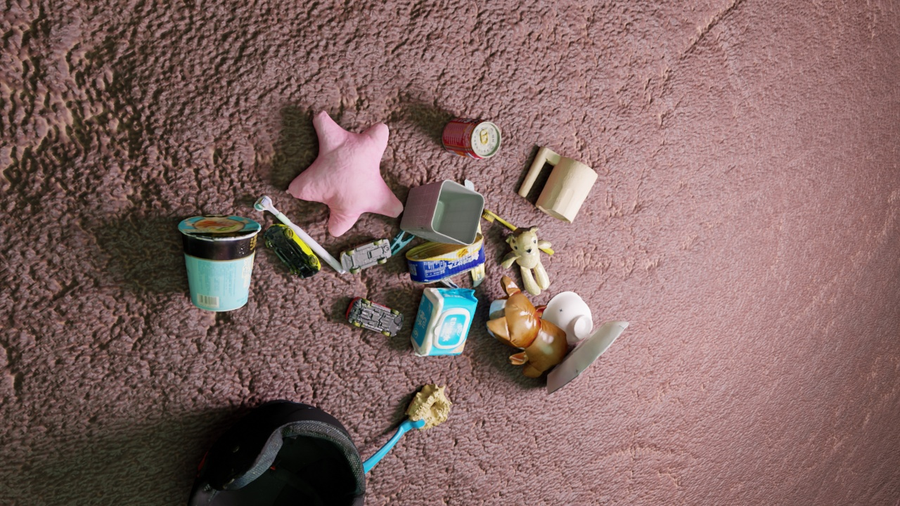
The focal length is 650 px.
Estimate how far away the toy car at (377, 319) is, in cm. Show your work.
Opposite edges: (347, 307), (402, 325)
True size across the line of sight ≈ 9.9 cm
Apparent size = √((402 - 347)² + (325 - 307)²) = 58 px
Distance = focal length × true size / apparent size = 650 × 9.9 / 58 = 110.9 cm
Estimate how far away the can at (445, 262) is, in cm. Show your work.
Opposite edges: (408, 271), (485, 258)
True size across the line of sight ≈ 13.7 cm
Apparent size = √((485 - 408)² + (271 - 258)²) = 78 px
Distance = focal length × true size / apparent size = 650 × 13.7 / 78 = 114.2 cm
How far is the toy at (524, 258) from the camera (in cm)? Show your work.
Opposite edges: (532, 226), (532, 295)
True size across the line of sight ≈ 13.4 cm
Apparent size = 295 - 226 = 69 px
Distance = focal length × true size / apparent size = 650 × 13.4 / 69 = 126.2 cm
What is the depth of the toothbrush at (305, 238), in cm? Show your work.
Opposite edges: (255, 202), (345, 271)
True size across the line of sight ≈ 18.1 cm
Apparent size = √((345 - 255)² + (271 - 202)²) = 113 px
Distance = focal length × true size / apparent size = 650 × 18.1 / 113 = 104.1 cm
